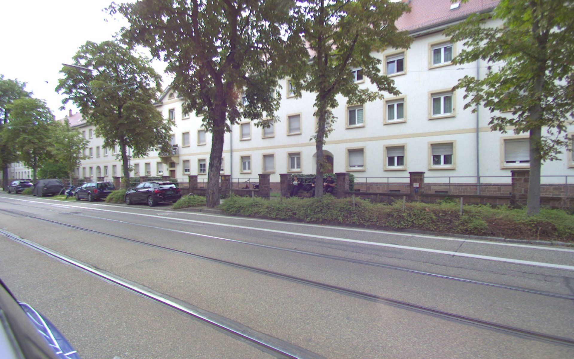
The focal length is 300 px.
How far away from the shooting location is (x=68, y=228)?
9.30 m

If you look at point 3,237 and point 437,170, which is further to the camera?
point 437,170

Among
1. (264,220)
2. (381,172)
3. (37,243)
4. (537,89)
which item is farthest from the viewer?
(381,172)

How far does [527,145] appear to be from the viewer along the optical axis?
15642 mm

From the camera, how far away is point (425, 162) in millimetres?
18388

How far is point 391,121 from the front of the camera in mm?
19780

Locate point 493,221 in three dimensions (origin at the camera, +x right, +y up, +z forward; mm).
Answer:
(5469, -1078, 7735)

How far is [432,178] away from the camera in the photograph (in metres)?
18.1

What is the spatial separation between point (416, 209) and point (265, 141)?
18.4 meters

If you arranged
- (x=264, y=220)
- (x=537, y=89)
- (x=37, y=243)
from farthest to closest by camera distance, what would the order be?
(x=264, y=220) > (x=537, y=89) > (x=37, y=243)

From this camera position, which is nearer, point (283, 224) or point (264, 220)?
point (283, 224)

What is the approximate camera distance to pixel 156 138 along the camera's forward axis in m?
19.4

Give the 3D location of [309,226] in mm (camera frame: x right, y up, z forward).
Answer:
(883, -1498, 9628)

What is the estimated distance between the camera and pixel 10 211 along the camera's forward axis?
14.8 m

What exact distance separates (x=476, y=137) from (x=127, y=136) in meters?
22.6

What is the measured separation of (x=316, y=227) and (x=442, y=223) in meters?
3.57

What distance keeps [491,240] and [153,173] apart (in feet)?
119

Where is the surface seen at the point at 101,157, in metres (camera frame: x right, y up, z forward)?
(-27.67, 3.07, 45.58)

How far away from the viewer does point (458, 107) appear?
17.3 metres

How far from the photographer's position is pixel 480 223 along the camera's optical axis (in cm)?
763

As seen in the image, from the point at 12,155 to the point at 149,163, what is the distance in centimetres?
1963

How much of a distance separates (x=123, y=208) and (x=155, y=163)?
21527mm

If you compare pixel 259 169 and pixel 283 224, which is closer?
pixel 283 224
